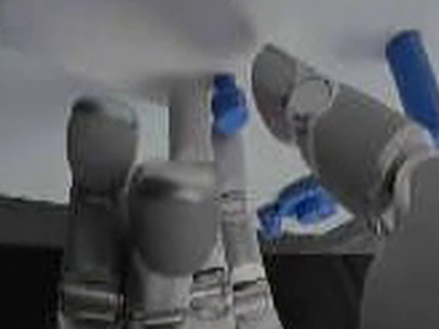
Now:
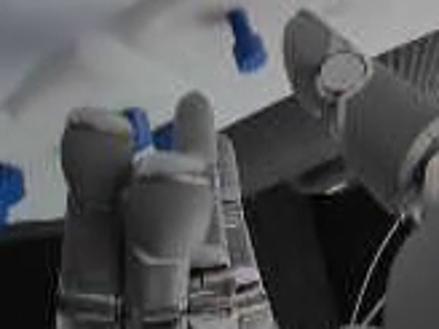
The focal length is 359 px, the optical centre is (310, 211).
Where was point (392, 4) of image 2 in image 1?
out of view
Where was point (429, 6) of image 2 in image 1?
out of view
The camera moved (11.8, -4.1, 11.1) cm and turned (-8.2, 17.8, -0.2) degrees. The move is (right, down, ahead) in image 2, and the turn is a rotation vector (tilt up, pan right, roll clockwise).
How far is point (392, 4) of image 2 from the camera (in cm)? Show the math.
Match in image 1: out of view, so can't triangulate
Depth ~ 18.6 cm
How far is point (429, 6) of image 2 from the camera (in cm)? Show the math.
Match in image 1: out of view, so can't triangulate
Depth ~ 20.5 cm
